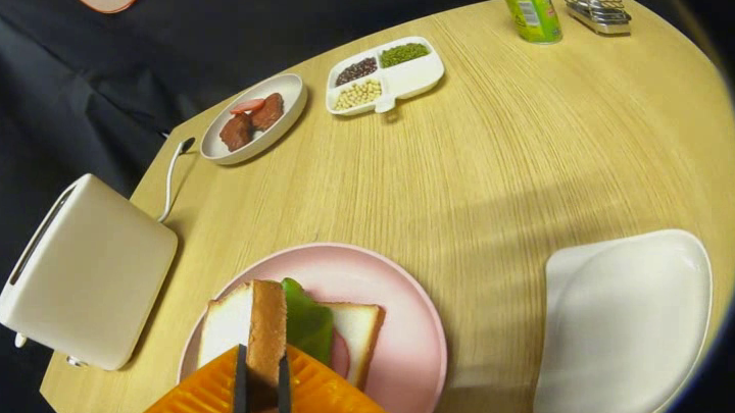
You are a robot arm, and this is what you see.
How far from the camera would you say the bread slice at pixel (267, 327) is? Answer in a sentence.
Relative to the camera, the bread slice at pixel (267, 327) sits at a depth of 0.131m.
The bread slice at pixel (267, 327) from the table at pixel (519, 150), distance? Answer in a sentence.
A straight line from the bread slice at pixel (267, 327) to the table at pixel (519, 150) would be 0.246m long.
Does the pink plate at pixel (406, 312) fall at a range of less than 0.3m from the camera?
yes
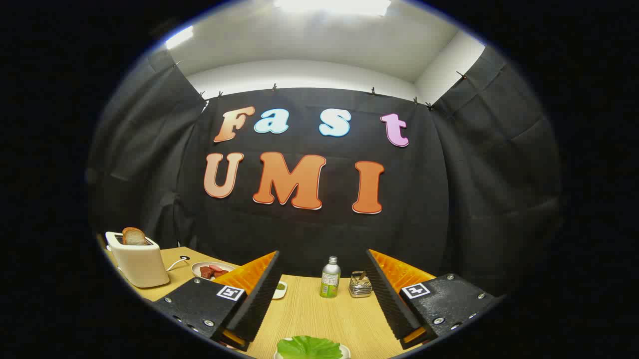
How far from the camera would you say the point at (329, 84) is? Answer in a sentence.
Relative to the camera, the point at (329, 84) sits at a depth of 1.215m.
The small white dish at pixel (280, 292) from the point at (353, 223), distance? Answer in a sentence.
A straight line from the small white dish at pixel (280, 292) to the point at (353, 223) would be 0.497m long.
Does the small white dish at pixel (280, 292) fall at a range of less than 1m from the camera?
yes
